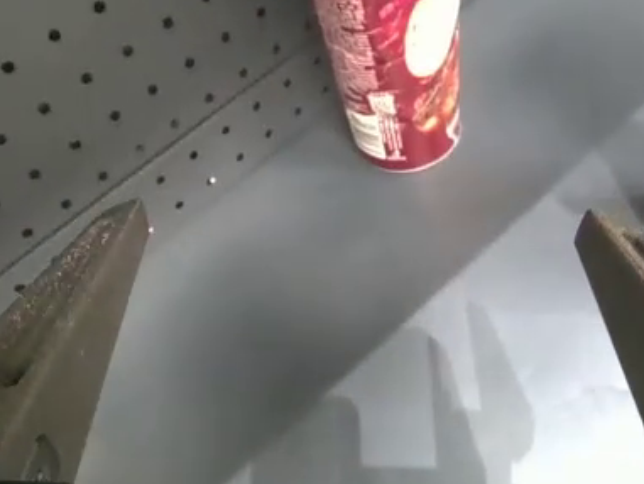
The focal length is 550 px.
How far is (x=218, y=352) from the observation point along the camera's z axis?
30.1 cm

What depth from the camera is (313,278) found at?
0.315 metres

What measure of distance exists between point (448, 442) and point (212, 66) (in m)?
0.231

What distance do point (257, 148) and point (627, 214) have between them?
219 mm

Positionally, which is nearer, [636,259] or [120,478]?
[636,259]

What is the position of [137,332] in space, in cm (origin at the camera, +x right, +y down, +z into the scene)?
(-10.7, 5.2, 32.0)

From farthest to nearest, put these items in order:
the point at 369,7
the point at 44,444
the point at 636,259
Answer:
the point at 369,7 → the point at 636,259 → the point at 44,444

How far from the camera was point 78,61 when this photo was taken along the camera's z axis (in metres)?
0.267

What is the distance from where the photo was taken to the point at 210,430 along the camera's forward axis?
0.913ft

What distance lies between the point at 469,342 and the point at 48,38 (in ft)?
0.805

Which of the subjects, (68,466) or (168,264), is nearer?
(68,466)

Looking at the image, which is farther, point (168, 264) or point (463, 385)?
point (168, 264)

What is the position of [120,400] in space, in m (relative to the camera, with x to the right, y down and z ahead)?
(-0.109, 0.086, 0.298)

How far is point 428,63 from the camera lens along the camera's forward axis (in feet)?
0.936

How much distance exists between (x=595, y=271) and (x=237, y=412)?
8.13 inches

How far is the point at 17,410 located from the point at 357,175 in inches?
11.44

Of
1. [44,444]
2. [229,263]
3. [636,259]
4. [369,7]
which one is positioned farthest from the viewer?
[229,263]

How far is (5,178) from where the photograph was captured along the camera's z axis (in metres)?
0.275

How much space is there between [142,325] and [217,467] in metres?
0.098

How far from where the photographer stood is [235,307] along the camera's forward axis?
0.316m

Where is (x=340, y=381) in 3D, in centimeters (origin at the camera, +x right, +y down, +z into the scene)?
(0.9, 7.0, 27.9)

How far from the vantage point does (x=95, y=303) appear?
0.322 feet

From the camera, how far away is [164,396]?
294 mm
